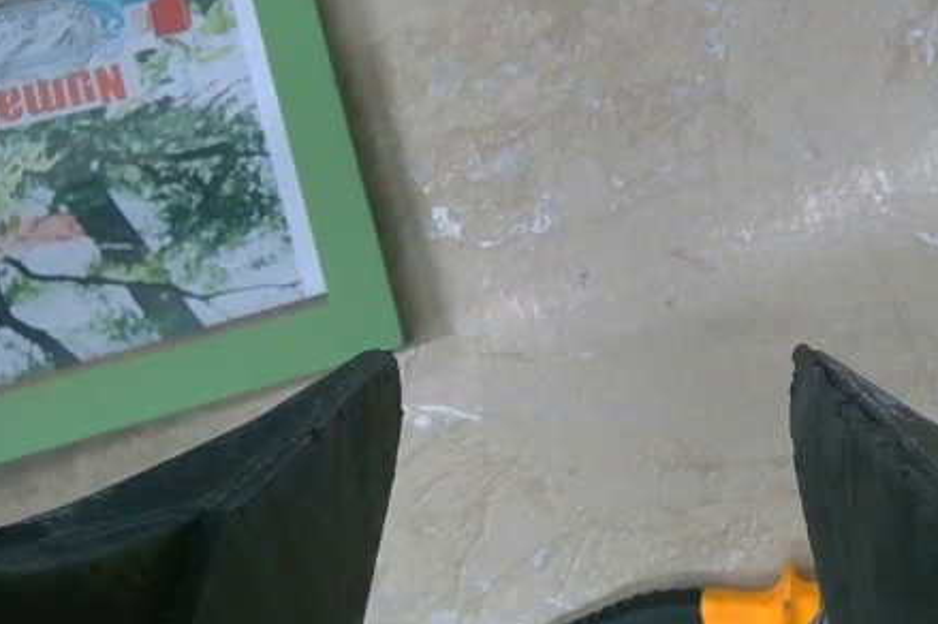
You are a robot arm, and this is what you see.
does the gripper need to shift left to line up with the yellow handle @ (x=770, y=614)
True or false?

false

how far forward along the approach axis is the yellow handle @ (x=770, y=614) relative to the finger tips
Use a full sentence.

The approach depth from the fingertips to the yellow handle @ (x=770, y=614) is about 1.8 cm.

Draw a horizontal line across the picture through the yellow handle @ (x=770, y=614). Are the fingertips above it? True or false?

True.

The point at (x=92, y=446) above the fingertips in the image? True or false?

False.

